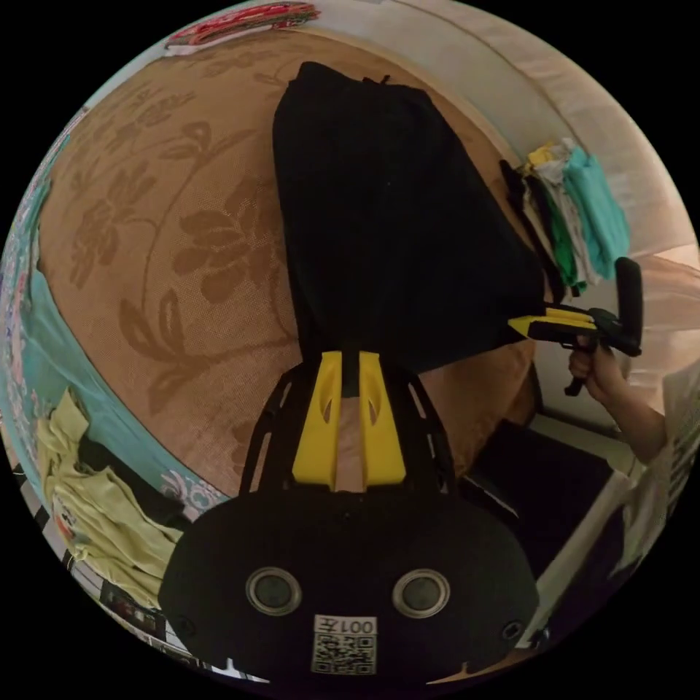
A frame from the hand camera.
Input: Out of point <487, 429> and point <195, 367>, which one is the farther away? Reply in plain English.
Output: Given point <487, 429> and point <195, 367>, the farther one from the lens is point <487, 429>.
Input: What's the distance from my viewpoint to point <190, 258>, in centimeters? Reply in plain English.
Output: The z-distance from the camera to point <190, 258> is 16.6 centimeters.
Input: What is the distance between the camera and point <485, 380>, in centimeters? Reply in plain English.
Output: The z-distance from the camera to point <485, 380> is 30.9 centimeters.
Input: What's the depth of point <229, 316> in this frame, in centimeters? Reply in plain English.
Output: From the viewpoint of this photo, point <229, 316> is 18.9 centimeters away.
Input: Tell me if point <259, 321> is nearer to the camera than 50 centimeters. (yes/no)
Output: Yes
